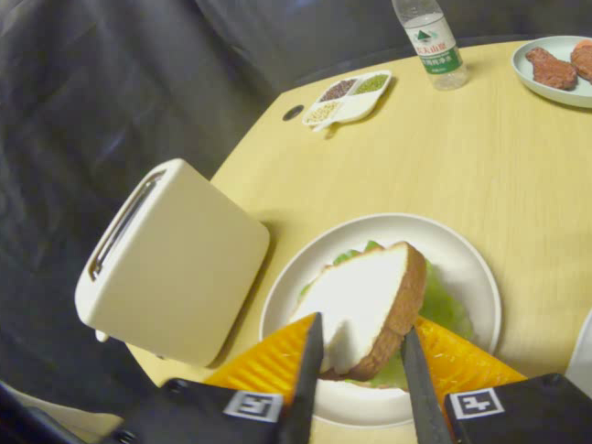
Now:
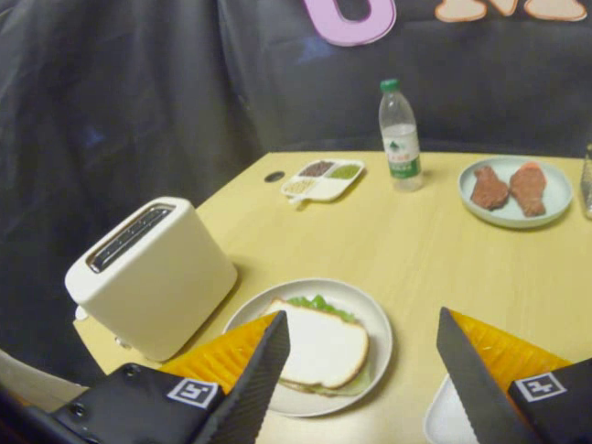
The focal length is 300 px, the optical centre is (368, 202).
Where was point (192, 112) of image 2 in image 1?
[187, 76]
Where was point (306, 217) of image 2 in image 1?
[338, 144]
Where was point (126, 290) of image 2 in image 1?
[131, 289]
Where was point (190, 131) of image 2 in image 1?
[191, 96]
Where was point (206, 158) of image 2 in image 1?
[217, 118]
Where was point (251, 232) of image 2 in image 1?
[279, 176]
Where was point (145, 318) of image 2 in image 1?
[162, 313]
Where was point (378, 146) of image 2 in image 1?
[402, 59]
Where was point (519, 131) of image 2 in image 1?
[553, 16]
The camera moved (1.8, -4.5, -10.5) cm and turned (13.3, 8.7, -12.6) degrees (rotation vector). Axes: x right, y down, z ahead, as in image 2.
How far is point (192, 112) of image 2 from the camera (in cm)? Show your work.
In image 1: (187, 76)
Lens distortion: too large to triangulate
Depth ≈ 79.6 cm
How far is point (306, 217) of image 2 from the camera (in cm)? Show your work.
In image 1: (338, 144)
Lens distortion: too large to triangulate
Depth ≈ 55.6 cm
